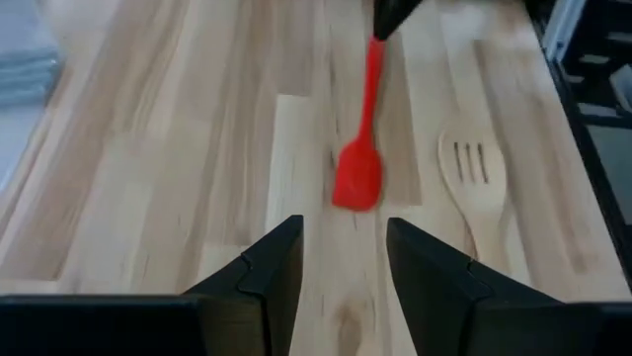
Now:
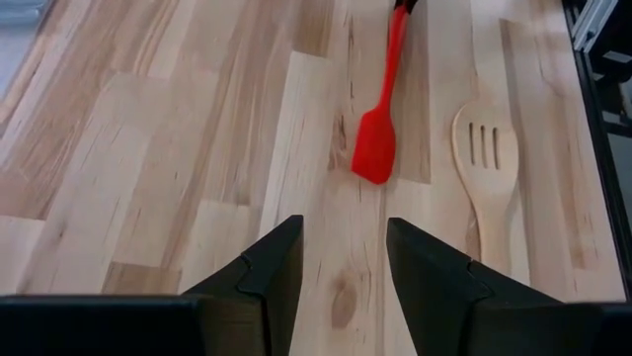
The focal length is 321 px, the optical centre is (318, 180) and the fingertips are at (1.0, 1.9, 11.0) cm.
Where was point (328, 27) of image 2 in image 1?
[310, 67]
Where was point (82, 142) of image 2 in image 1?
[90, 202]
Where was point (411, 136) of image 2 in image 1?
[397, 161]
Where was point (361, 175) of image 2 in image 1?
[347, 204]
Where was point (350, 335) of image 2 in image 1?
out of view
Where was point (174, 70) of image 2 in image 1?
[170, 124]
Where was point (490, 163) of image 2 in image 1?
[478, 178]
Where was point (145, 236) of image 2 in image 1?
[154, 286]
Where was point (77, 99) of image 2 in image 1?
[83, 162]
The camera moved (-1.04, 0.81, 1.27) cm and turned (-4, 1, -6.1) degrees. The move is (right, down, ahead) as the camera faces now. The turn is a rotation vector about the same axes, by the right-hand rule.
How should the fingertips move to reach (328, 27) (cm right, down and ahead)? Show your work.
In image 1: (310, 67)
Lens distortion: small
With the camera's turn undone = (310, 67) rotated by (4, -1, 6.1) degrees = (318, 41)
Parallax in y = 41 − 27 = 14 px
Pixels from centre = 41 − 180 = -139 px
Depth = (focal length × move down − pixels from centre × move ahead) / parallax = (321 × 0.81 − (-139) × 1.27) / 14 = (260.01 − (-176.53)) / 14 = 436.54 / 14 = 31.2 cm
Right of the camera = (x − centre x) × depth / focal length = (328 − 318) × 31.2 / 321 = 1.0 cm
Down from the camera = (y − centre y) × depth / focal length = (27 − 180) × 31.2 / 321 = -14.9 cm
From the fingertips = (right, down, depth) − fingertips = (1.0, -14.9, 31.2) − (1.0, 1.9, 11.0) = (0.0, -16.8, 20.2) cm
Between the fingers? no
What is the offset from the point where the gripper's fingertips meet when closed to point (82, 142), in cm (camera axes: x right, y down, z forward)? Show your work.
In image 1: (90, 202)
Lens distortion: small
With the camera's turn undone = (90, 202) rotated by (4, -1, 6.1) degrees = (82, 155)
Parallax in y = 155 − 142 = 13 px
Pixels from centre = 155 − 180 = -25 px
Depth = (focal length × move down − pixels from centre × move ahead) / parallax = (321 × 0.81 − (-25) × 1.27) / 13 = (260.01 − (-31.75)) / 13 = 291.76 / 13 = 22.4 cm
Right of the camera ≈ -16.7 cm
Down from the camera ≈ -2.7 cm
From the fingertips = (right, down, depth) − fingertips = (-16.7, -2.7, 22.4) − (1.0, 1.9, 11.0) = (-17.7, -4.6, 11.4) cm
Between the fingers? no
